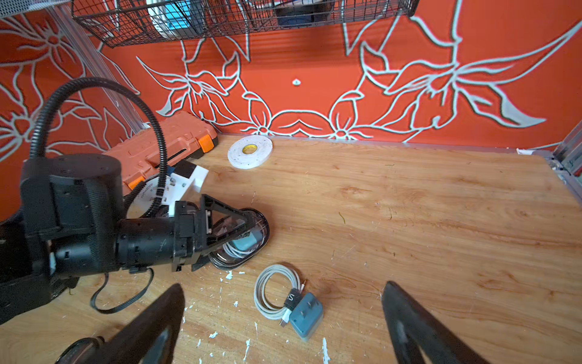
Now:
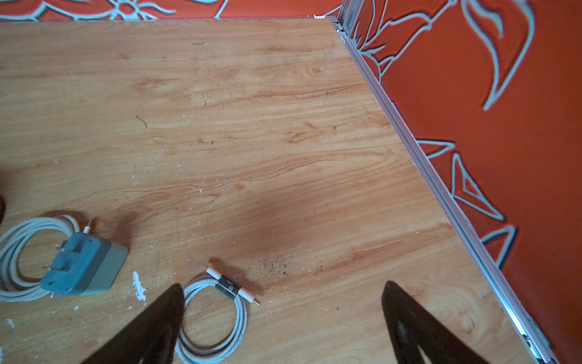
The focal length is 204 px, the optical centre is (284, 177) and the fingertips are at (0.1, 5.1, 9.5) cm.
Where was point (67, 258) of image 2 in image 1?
[305, 308]
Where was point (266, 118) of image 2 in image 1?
[452, 249]
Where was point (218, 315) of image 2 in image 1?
out of view
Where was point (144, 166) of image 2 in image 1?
[340, 254]
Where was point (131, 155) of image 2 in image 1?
[332, 241]
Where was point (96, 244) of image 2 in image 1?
[320, 308]
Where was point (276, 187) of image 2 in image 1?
[461, 331]
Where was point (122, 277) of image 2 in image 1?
[316, 336]
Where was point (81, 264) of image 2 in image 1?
[311, 318]
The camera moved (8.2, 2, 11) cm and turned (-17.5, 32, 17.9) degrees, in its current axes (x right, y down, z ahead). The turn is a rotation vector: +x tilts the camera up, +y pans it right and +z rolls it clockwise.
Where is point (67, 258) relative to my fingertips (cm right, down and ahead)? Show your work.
Match in image 1: (305, 308)
Lens distortion: small
With the camera's turn undone = (305, 308) rotated by (17.5, -32, -17.9) degrees = (219, 242)
Parallax in x = 219 - 67 = 152 px
Pixels from centre = 219 - 284 = -65 px
Depth = (focal length · move right - pixels from centre · move ahead) / parallax = (204 · 8.2 - (-65) · 11) / 152 = (1672.8 - (-715)) / 152 = 2387.8 / 152 = 15.7 cm
Right of the camera ≈ -16.8 cm
Down from the camera ≈ 5.9 cm
From the fingertips = (right, down, depth) - fingertips = (-16.8, 5.9, 15.7) - (0.1, 5.1, 9.5) = (-16.9, 0.8, 6.2) cm
Would the fingertips close on that exact spot? no
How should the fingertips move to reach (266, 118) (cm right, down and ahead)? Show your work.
Match in image 1: (452, 249)
Lens distortion: small
With the camera's turn undone = (452, 249) rotated by (17.5, -32, -17.9) degrees = (311, 149)
Parallax in x = 311 - 266 = 45 px
Pixels from centre = 311 - 284 = 27 px
Depth = (focal length · move right - pixels from centre · move ahead) / parallax = (204 · 8.2 - 27 · 11) / 45 = (1672.8 - 297) / 45 = 1375.8 / 45 = 30.6 cm
Right of the camera ≈ -2.7 cm
Down from the camera ≈ -8.4 cm
From the fingertips = (right, down, depth) - fingertips = (-2.7, -8.4, 30.6) - (0.1, 5.1, 9.5) = (-2.8, -13.5, 21.1) cm
Would the fingertips close on that exact spot? no
